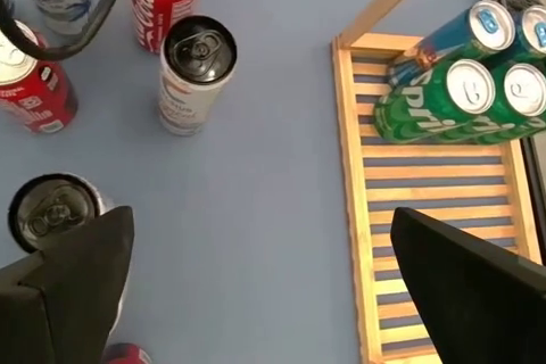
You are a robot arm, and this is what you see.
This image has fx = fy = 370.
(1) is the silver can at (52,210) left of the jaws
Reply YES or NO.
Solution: YES
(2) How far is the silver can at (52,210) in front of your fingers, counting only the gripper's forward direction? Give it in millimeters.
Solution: 107
